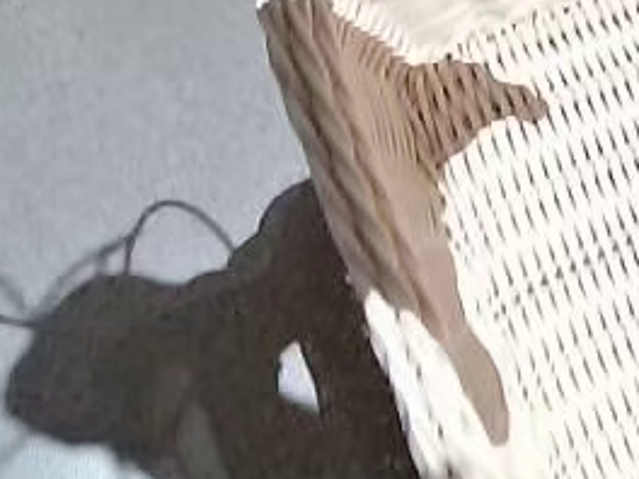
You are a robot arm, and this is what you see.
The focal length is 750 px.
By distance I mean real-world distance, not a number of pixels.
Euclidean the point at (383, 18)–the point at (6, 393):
14.4 in
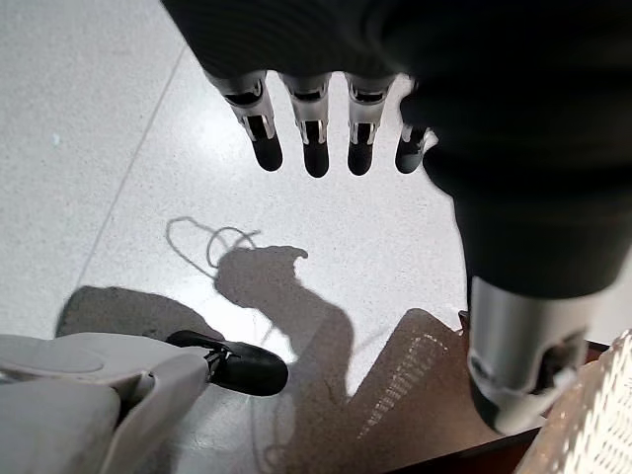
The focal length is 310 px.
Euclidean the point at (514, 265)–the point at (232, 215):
20.1 in
